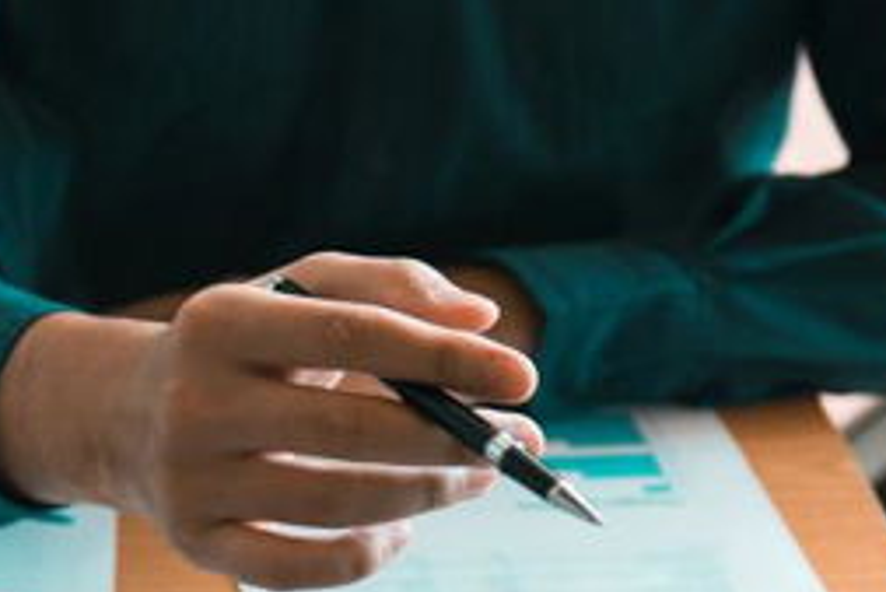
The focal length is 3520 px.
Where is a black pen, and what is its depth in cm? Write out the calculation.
Position in the image: (474, 432)
Endpoints: (271, 281), (600, 523)
Size in pixels = √((600 − 271)² + (523 − 281)²) = 408 px
True size ≈ 12.4 cm
Distance = focal length × true size / size in pixels = 3520 × 12.4 / 408 = 107.0 cm
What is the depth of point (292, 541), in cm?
112.8
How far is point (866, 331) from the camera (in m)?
1.38
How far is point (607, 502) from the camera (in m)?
1.31
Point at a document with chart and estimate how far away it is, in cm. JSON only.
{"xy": [604, 586], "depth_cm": 124.5}
